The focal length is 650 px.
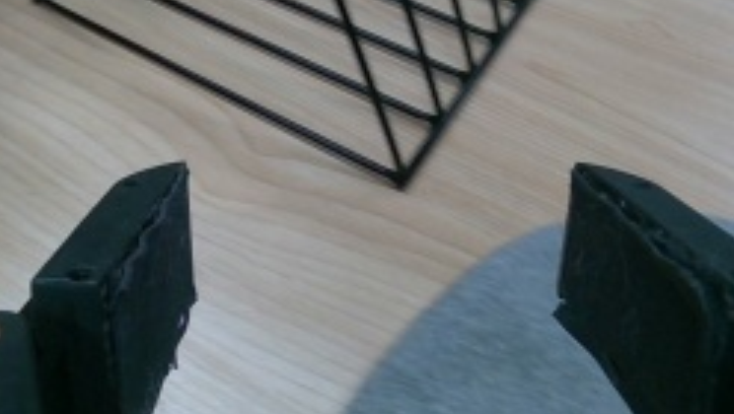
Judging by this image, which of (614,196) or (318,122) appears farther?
(318,122)

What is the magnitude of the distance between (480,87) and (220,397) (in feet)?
0.532

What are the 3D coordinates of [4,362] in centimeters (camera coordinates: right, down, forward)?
(-3.5, 1.5, 6.0)

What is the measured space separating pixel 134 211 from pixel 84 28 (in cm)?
22.3

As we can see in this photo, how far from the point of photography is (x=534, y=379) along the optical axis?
7.71 inches

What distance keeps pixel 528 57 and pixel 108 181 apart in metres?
0.183

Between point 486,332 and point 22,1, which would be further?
point 22,1

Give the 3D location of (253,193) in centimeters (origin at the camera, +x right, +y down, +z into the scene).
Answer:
(-4.1, -0.5, 22.9)

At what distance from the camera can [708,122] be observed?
27.2 centimetres

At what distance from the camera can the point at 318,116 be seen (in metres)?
0.253

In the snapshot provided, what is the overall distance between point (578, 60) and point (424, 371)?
166mm

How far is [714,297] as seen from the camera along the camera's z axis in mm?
71

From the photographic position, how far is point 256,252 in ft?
0.706

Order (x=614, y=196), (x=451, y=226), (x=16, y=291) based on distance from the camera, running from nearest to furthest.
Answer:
(x=614, y=196) → (x=16, y=291) → (x=451, y=226)

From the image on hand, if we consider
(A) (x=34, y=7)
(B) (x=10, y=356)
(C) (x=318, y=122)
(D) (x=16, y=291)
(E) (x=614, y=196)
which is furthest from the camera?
(A) (x=34, y=7)

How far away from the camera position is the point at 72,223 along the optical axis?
214 mm

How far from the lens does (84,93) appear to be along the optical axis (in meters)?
0.248

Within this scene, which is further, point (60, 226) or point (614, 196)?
point (60, 226)

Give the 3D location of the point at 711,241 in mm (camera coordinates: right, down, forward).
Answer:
(39, 4, 77)

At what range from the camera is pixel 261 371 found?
0.631 ft

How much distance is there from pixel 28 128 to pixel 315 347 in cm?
14.0

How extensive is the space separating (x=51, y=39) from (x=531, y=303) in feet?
0.721

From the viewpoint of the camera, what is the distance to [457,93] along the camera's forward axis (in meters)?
0.264
